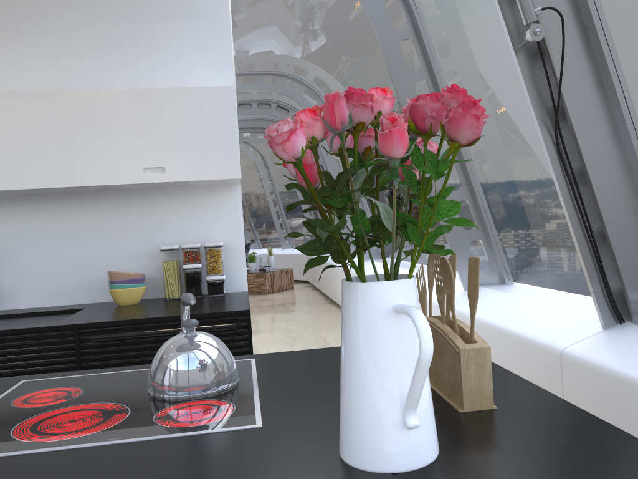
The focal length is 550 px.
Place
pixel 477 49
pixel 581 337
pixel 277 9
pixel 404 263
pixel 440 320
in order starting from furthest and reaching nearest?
pixel 404 263
pixel 277 9
pixel 477 49
pixel 581 337
pixel 440 320

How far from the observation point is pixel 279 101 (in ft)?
28.4

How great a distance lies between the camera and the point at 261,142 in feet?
37.6

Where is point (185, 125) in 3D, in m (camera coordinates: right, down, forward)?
(-0.73, -0.63, 3.02)

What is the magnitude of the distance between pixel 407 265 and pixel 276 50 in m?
2.84

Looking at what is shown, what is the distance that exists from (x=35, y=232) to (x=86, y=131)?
74 cm

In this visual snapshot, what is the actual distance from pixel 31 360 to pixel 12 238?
3.42 feet

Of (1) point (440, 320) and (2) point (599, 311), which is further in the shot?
(2) point (599, 311)

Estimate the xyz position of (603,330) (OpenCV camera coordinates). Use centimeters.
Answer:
(124, 40, 241)

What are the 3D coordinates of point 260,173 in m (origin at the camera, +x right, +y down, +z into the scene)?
(-1.33, -1.51, 12.60)

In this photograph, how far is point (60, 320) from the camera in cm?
279

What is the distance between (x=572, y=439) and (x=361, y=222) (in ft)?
1.66

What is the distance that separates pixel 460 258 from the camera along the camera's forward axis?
3903 mm

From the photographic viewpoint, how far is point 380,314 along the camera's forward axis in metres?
0.84

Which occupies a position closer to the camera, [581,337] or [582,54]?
[582,54]

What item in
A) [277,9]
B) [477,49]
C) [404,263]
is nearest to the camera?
[477,49]

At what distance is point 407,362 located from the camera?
0.84 m

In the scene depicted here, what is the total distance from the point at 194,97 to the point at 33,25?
1.11 meters

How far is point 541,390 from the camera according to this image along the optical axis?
1170 millimetres

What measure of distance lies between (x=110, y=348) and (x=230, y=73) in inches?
70.5

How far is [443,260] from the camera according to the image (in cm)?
114

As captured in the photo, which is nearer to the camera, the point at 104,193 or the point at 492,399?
the point at 492,399

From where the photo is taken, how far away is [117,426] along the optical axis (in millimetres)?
1101
